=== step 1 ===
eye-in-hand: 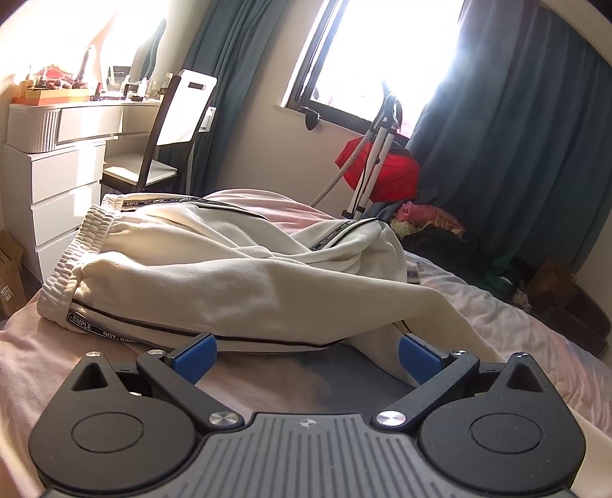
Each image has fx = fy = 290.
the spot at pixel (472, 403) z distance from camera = 0.06 m
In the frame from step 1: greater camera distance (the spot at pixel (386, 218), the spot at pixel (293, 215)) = the spot at pixel (386, 218)
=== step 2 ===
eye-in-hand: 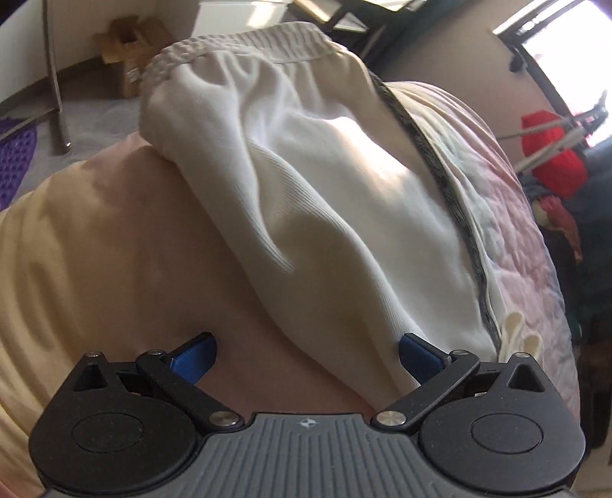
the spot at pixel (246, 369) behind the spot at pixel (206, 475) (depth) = 0.11 m
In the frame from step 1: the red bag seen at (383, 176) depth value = 1.28 m
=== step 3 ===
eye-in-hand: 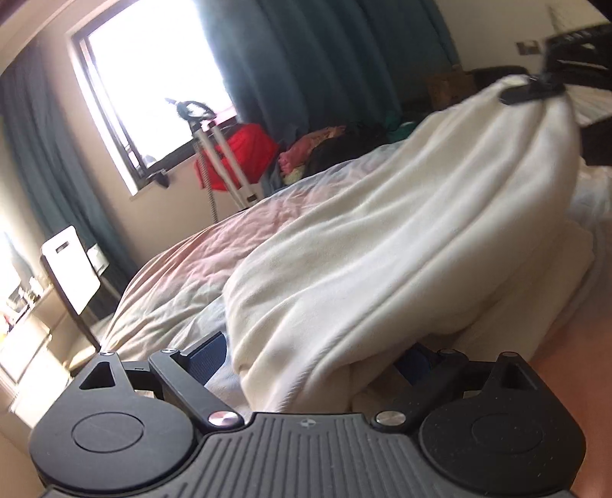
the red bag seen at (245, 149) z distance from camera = 1.22 m
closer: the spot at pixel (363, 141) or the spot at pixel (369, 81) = the spot at pixel (363, 141)
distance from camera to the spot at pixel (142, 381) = 0.08 m
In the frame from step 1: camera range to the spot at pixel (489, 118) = 1.23 m
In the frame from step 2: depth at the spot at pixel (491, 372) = 0.08 m
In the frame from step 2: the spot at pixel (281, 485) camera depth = 0.04 m
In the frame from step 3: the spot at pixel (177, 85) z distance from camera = 1.41 m
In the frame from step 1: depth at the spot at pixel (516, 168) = 1.31 m
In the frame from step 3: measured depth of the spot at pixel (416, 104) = 1.50 m
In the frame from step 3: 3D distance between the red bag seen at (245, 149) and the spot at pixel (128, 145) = 0.97 m
